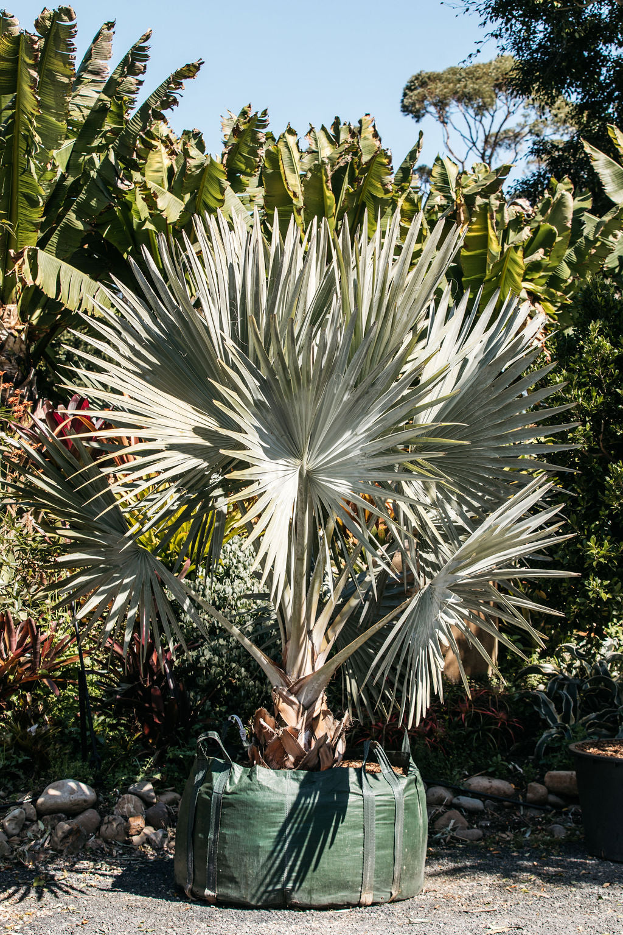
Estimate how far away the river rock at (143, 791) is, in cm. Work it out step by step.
Opposite edges: (130, 785), (156, 801)
Real span ≈ 21.8 cm
Span in pixels = √((156 - 130)² + (801 - 785)²) = 31 px
Focal length ≈ 750 px
Depth = focal length × real span / span in pixels = 750 × 21.8 / 31 = 527.4 cm
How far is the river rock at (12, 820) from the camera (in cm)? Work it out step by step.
Opposite edges: (13, 808), (13, 836)
Real span ≈ 17.9 cm
Span in pixels = 836 - 808 = 28 px
Depth = focal length × real span / span in pixels = 750 × 17.9 / 28 = 479.5 cm
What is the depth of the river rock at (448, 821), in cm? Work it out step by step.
Opposite edges: (433, 824), (468, 823)
Real span ≈ 25.2 cm
Span in pixels = √((468 - 433)² + (824 - 823)²) = 35 px
Depth = focal length × real span / span in pixels = 750 × 25.2 / 35 = 540.0 cm
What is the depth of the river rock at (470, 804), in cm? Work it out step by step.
Opposite edges: (451, 800), (484, 807)
Real span ≈ 24.9 cm
Span in pixels = √((484 - 451)² + (807 - 800)²) = 34 px
Depth = focal length × real span / span in pixels = 750 × 24.9 / 34 = 549.3 cm
